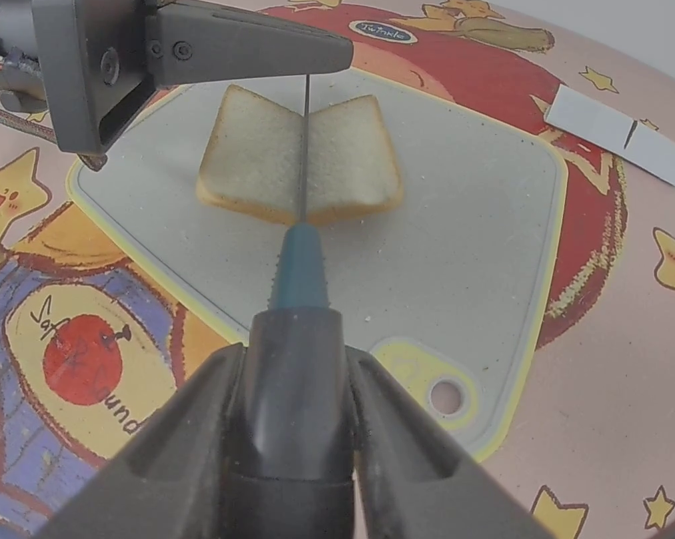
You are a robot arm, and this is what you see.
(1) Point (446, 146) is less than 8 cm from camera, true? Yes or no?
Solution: no
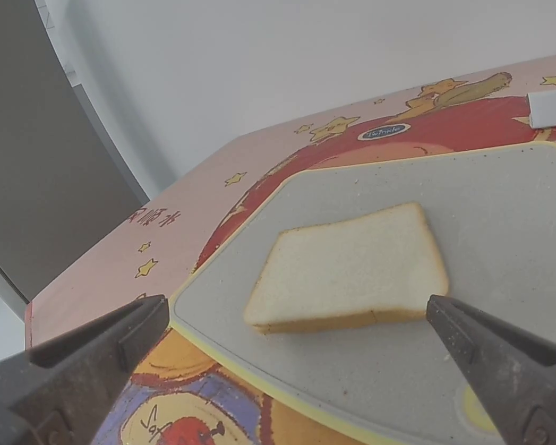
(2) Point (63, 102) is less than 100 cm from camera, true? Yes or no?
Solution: yes
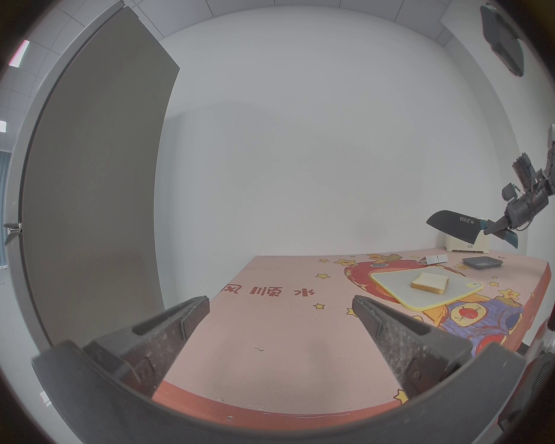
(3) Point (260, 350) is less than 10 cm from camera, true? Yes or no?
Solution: no
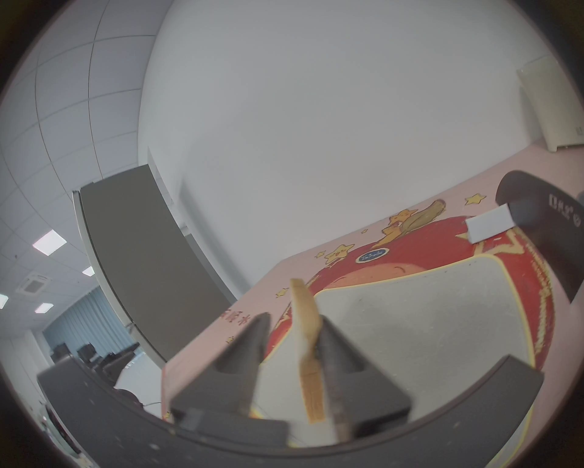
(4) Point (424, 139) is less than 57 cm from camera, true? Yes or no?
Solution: yes
